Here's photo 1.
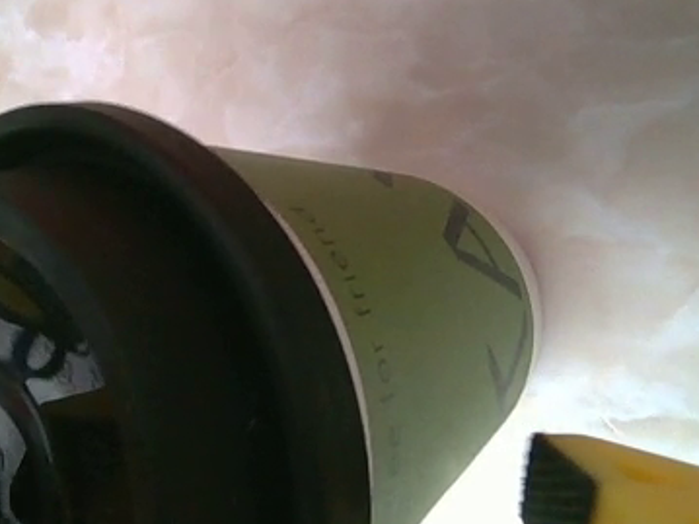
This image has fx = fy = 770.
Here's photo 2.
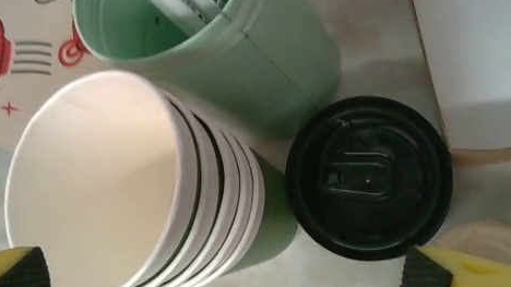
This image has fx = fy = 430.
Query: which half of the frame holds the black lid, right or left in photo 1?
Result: Left.
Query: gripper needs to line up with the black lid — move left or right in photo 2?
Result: Right.
